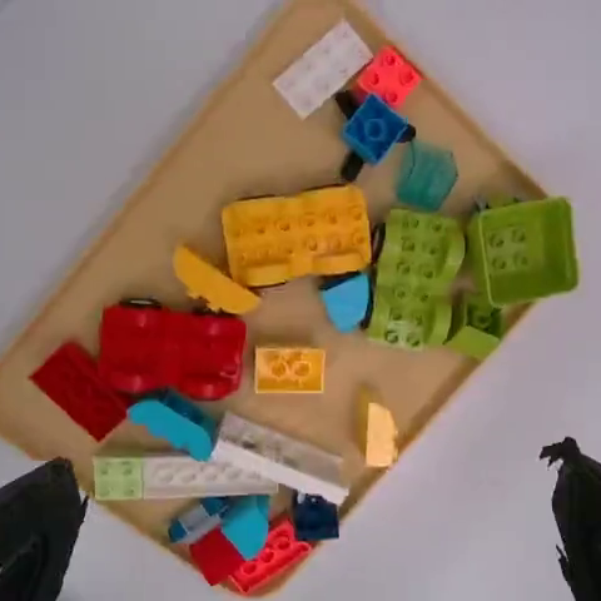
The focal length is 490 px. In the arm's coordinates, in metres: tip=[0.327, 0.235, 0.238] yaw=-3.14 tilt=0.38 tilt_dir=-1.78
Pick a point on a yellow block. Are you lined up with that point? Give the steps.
Yellow block: at (207, 282)
Going straight down, the gripper lands at: (287, 322)
Error right in the picture ≈ -0.052 m
Error up in the picture ≈ 0.031 m
Picture right, in the arm's axes = (cos(yaw), sin(yaw)) = (cos(-3.14), sin(-3.14)) = (-1.000, -0.002)
Picture up, in the arm's axes = (-sin(yaw), cos(yaw)) = (0.002, -1.000)
Move = error right × picture right + error up × picture up = -0.052 × (-1.000, -0.002) + 0.031 × (0.002, -1.000) = (0.052, -0.031) m
New position = tip + move = (0.327, 0.235) + (0.052, -0.031) = (0.379, 0.204) m
Length of the move = √(0.052² + (-0.031)²) = 0.061 m
Lined up (within 0.02 m)? 0.061 ≥ 0.02, so no
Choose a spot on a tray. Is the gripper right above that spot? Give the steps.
Tray: at (246, 147)
Going straight down, the gripper lands at: (287, 322)
Error right in the picture ≈ -0.027 m
Error up in the picture ≈ 0.122 m
Picture right, in the arm's axes = (cos(yaw), sin(yaw)) = (cos(-3.14), sin(-3.14)) = (-1.000, -0.002)
Picture up, in the arm's axes = (-sin(yaw), cos(yaw)) = (0.002, -1.000)
Move = error right × picture right + error up × picture up = -0.027 × (-1.000, -0.002) + 0.122 × (0.002, -1.000) = (0.027, -0.122) m
New position = tip + move = (0.327, 0.235) + (0.027, -0.122) = (0.354, 0.113) m
Length of the move = √(0.027² + (-0.122)²) = 0.125 m
Lined up (within 0.02 m)? 0.125 ≥ 0.02, so no
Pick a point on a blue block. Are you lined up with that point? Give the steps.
Blue block: at (371, 132)
Going straight down, the gripper lands at: (287, 322)
Error right in the picture ≈ 0.055 m
Error up in the picture ≈ 0.128 m
Picture right, in the arm's axes = (cos(yaw), sin(yaw)) = (cos(-3.14), sin(-3.14)) = (-1.000, -0.002)
Picture up, in the arm's axes = (-sin(yaw), cos(yaw)) = (0.002, -1.000)
Move = error right × picture right + error up × picture up = 0.055 × (-1.000, -0.002) + 0.128 × (0.002, -1.000) = (-0.055, -0.128) m
New position = tip + move = (0.327, 0.235) + (-0.055, -0.128) = (0.272, 0.107) m
Length of the move = √((-0.055)² + (-0.128)²) = 0.139 m
Lined up (within 0.02 m)? 0.139 ≥ 0.02, so no
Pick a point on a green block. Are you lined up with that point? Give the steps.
Green block: at (521, 243)
Going straight down, the gripper lands at: (287, 322)
Error right in the picture ≈ 0.161 m
Error up in the picture ≈ 0.056 m
Picture right, in the arm's axes = (cos(yaw), sin(yaw)) = (cos(-3.14), sin(-3.14)) = (-1.000, -0.002)
Picture up, in the arm's axes = (-sin(yaw), cos(yaw)) = (0.002, -1.000)
Move = error right × picture right + error up × picture up = 0.161 × (-1.000, -0.002) + 0.056 × (0.002, -1.000) = (-0.161, -0.056) m
New position = tip + move = (0.327, 0.235) + (-0.161, -0.056) = (0.166, 0.179) m
Length of the move = √((-0.161)² + (-0.056)²) = 0.170 m
Lined up (within 0.02 m)? 0.170 ≥ 0.02, so no
